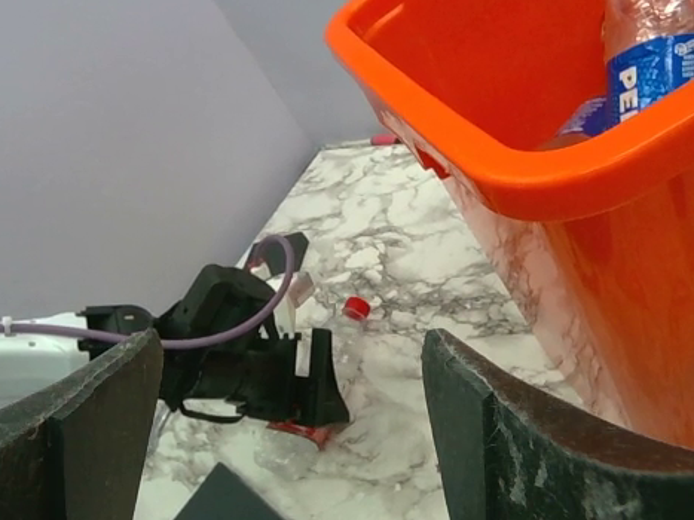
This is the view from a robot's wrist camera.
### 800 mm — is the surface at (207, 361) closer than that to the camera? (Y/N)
Y

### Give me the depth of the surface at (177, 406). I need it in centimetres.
50.0 cm

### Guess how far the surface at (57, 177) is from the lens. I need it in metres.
0.817 m

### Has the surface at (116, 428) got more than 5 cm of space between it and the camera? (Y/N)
Y

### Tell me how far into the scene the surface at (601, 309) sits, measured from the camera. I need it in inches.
10.8 in

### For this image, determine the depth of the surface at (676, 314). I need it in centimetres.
27.0 cm

